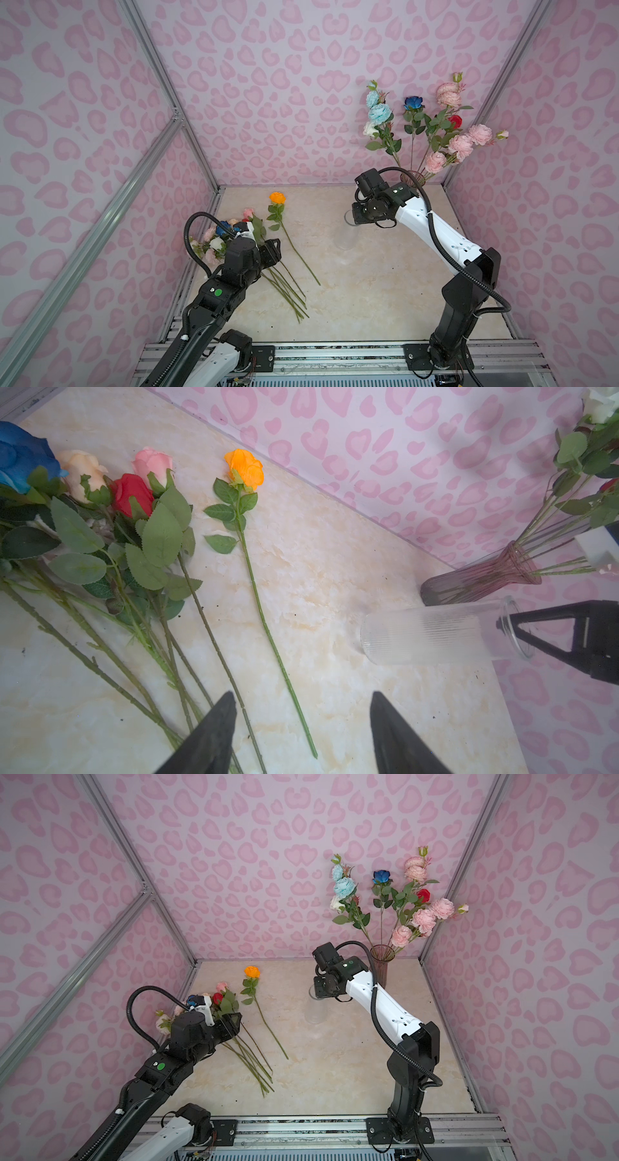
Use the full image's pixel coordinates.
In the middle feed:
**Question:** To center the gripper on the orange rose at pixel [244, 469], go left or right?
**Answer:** Left.

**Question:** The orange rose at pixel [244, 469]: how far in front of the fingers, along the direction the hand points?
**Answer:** 37.8 centimetres.

